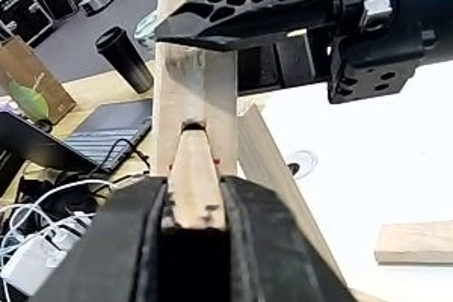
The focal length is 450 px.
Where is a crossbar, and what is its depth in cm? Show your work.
Pixel: (195, 181)
Edge pixels: (168, 183), (219, 176)
Span in pixels = sqrt((219 - 168)^2 + (183 - 176)^2) = 51 px
Real span ≈ 1.1 cm
Distance from the camera = focal length * real span / span in pixels = 450 * 1.1 / 51 = 9.7 cm
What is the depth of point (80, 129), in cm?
124.1
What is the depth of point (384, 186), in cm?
52.9
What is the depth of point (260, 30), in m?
0.178
